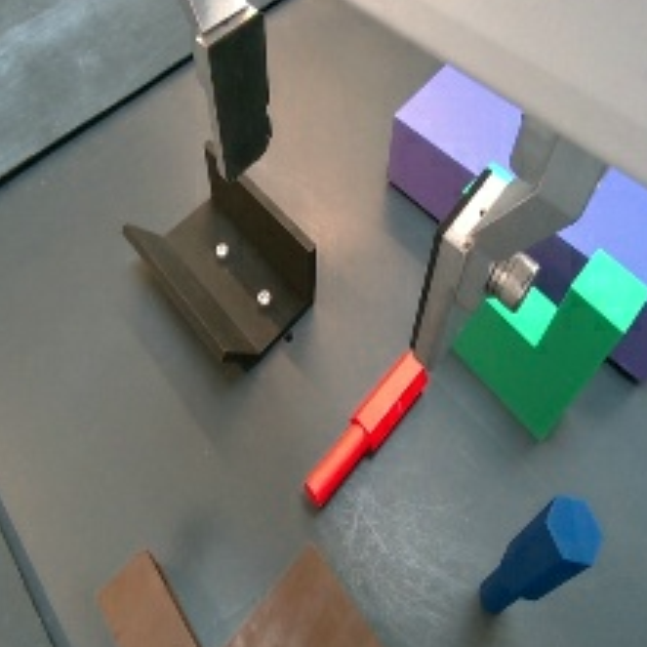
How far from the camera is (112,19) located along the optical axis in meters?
0.44

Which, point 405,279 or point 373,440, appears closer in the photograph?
point 373,440

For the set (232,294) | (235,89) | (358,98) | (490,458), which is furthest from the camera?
(358,98)

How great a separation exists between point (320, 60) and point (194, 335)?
284 millimetres

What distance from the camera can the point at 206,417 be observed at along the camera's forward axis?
1.012 feet

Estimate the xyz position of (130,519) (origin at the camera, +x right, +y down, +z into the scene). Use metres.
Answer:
(-0.120, 0.092, 0.277)

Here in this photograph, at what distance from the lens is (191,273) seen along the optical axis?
0.35 m

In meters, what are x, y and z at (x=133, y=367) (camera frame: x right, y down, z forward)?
(-0.137, 0.024, 0.323)

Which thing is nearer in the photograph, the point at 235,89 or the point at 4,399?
the point at 235,89

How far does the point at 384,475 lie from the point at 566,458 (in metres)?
0.12

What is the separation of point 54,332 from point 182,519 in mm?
155

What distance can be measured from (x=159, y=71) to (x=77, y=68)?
3.07 inches

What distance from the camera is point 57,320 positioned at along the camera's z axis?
0.34m

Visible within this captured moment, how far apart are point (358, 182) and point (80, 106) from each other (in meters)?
0.27

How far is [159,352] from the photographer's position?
0.33 m

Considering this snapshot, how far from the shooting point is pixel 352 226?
0.39 metres

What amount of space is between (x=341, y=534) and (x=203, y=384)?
0.12 m

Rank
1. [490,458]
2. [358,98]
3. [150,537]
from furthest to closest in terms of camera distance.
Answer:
[358,98] > [490,458] > [150,537]

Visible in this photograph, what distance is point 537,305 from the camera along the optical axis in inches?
11.42

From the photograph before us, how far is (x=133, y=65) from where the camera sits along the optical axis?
45.3 cm

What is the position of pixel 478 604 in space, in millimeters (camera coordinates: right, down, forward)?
(89, 122, 264)

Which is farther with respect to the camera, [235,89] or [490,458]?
[490,458]

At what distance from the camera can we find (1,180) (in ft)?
1.31
